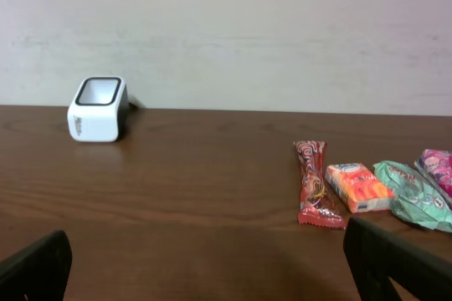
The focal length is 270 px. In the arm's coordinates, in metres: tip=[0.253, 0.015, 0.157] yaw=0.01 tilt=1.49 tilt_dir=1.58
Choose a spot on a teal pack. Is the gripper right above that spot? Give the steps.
Teal pack: at (418, 206)
Going straight down, the gripper lands: below the picture
Gap right in the picture ≈ 0.244 m
Gap up in the picture ≈ 0.170 m
Picture right, in the arm's axes = (cos(yaw), sin(yaw)) = (cos(0.01), sin(0.01)) = (1.000, 0.010)
Picture up, in the arm's axes = (-sin(yaw), cos(yaw)) = (-0.010, 1.000)
Move = gap right × picture right + gap up × picture up = 0.244 × (1.000, 0.010) + 0.170 × (-0.010, 1.000) = (0.242, 0.172) m
Goal = tip + move = (0.253, 0.015) + (0.242, 0.172) = (0.495, 0.187) m
Distance to move = √(0.242² + 0.172²) = 0.297 m
Lined up (within 0.02 m)? 0.297 ≥ 0.02, so no
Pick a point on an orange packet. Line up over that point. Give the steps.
Orange packet: at (365, 195)
Going straight down, the gripper lands: below the picture
Gap right in the picture ≈ 0.200 m
Gap up in the picture ≈ 0.197 m
Picture right, in the arm's axes = (cos(yaw), sin(yaw)) = (cos(0.01), sin(0.01)) = (1.000, 0.010)
Picture up, in the arm's axes = (-sin(yaw), cos(yaw)) = (-0.010, 1.000)
Move = gap right × picture right + gap up × picture up = 0.200 × (1.000, 0.010) + 0.197 × (-0.010, 1.000) = (0.198, 0.199) m
Goal = tip + move = (0.253, 0.015) + (0.198, 0.199) = (0.451, 0.214) m
Distance to move = √(0.198² + 0.199²) = 0.281 m
Lined up before the move (within 0.02 m)? 0.281 ≥ 0.02, so no
